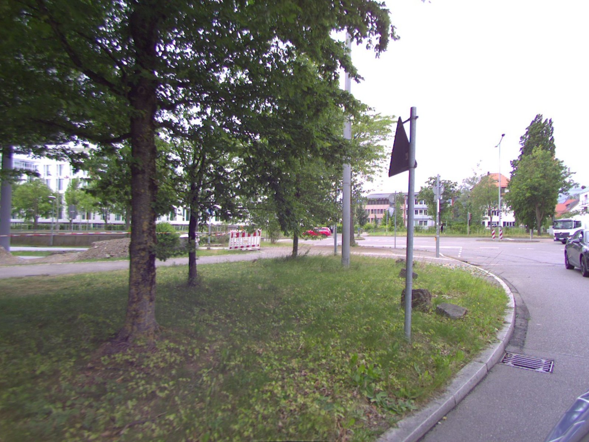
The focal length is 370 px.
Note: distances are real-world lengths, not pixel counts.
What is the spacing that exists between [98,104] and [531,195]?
57.0 m

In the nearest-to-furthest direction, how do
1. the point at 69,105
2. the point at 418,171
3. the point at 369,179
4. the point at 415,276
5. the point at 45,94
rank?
the point at 69,105, the point at 45,94, the point at 418,171, the point at 415,276, the point at 369,179

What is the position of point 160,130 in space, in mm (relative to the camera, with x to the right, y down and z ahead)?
(-1624, -1054, 4429)

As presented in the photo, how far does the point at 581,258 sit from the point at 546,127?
52.3 meters

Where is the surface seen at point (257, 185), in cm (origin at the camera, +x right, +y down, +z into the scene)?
(-72, -65, 699)

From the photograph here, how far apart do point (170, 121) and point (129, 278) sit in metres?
5.94

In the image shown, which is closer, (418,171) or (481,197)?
(418,171)

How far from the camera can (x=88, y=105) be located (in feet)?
10.7

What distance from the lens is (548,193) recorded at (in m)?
47.4

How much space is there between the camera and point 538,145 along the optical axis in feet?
177

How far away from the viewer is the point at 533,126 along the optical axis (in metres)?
56.0

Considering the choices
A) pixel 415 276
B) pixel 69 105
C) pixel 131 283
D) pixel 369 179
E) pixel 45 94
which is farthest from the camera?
pixel 369 179

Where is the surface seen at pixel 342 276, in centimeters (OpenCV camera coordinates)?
(118, 132, 902)

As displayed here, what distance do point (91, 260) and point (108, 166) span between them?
1266cm

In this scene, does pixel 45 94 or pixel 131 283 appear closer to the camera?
pixel 45 94

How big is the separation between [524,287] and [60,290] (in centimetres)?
1096

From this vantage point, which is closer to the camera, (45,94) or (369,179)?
(45,94)

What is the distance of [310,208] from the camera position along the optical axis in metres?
11.2

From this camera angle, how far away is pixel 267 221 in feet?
25.9

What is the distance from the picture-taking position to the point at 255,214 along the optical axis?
8130 mm

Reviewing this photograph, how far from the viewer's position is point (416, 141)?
4.43 m

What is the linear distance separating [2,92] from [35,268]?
9767 mm

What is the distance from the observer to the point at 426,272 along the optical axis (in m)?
10.1
